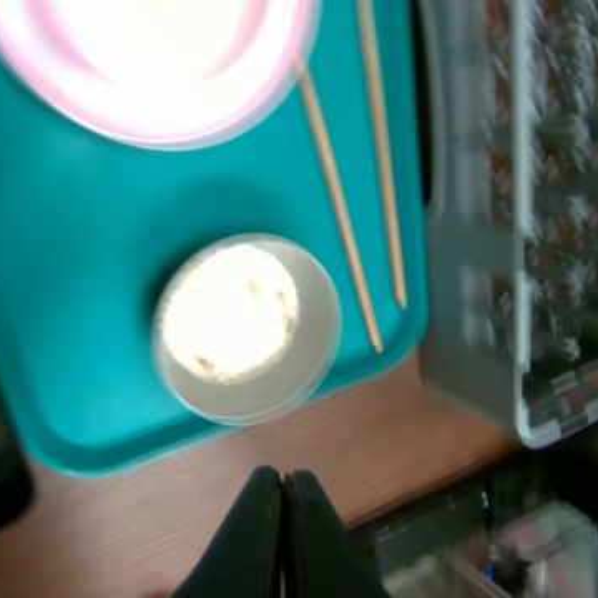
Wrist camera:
Question: Is the pale pink plate at (166, 72) positioned on the left of my jaws?
a: Yes
b: No
Answer: a

Question: Relative to the pale pink plate at (166, 72), where is the bowl at (246, 401) along the camera's left/right, up/down and forward/back axes?
a: right: 4.3cm, up: 19.8cm and forward: 4.9cm
b: left: 4.3cm, up: 19.8cm and forward: 4.9cm
c: right: 4.3cm, down: 19.8cm and forward: 4.9cm
d: left: 4.3cm, down: 19.8cm and forward: 4.9cm
Answer: c

Question: To be placed on the pale pink plate at (166, 72), does the teal tray at (73, 215) have to go down or up in the frame?
a: down
b: up
Answer: b

Question: Would 10cm of travel straight ahead put the fingertips short of the teal tray at (73, 215)?
a: Yes
b: No
Answer: a

Question: Which lateral direction should the end effector move to line up with the teal tray at (73, 215)?
a: left
b: right
Answer: a

